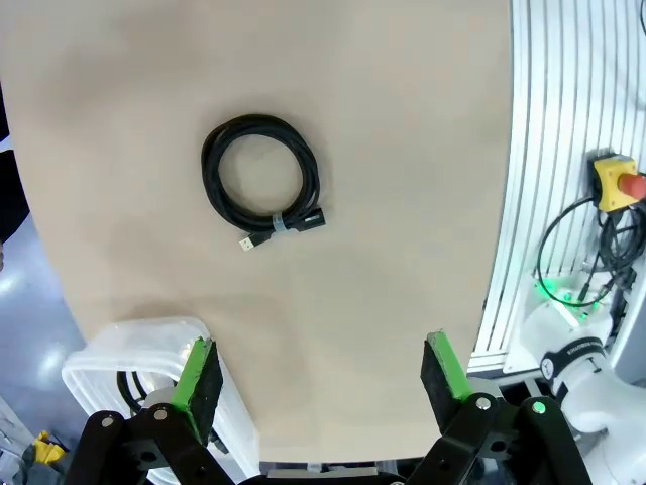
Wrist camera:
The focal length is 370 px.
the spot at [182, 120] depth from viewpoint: 340 millimeters
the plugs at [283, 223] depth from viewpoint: 374 millimeters
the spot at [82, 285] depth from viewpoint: 446 millimeters
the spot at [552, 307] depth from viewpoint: 580 millimeters
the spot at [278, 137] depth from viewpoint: 331 millimeters
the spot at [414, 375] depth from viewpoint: 503 millimeters
